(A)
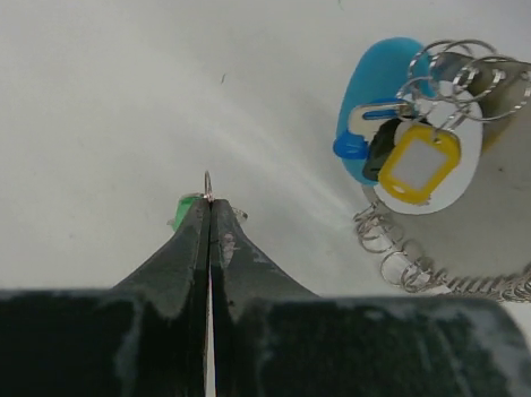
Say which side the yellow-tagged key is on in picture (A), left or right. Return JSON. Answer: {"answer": "right"}
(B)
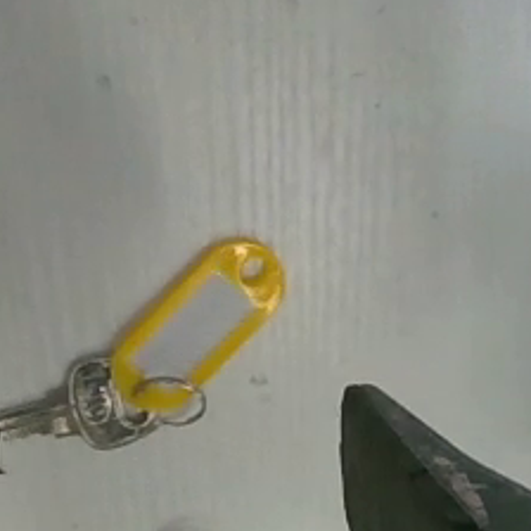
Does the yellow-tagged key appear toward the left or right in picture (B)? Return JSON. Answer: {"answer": "left"}
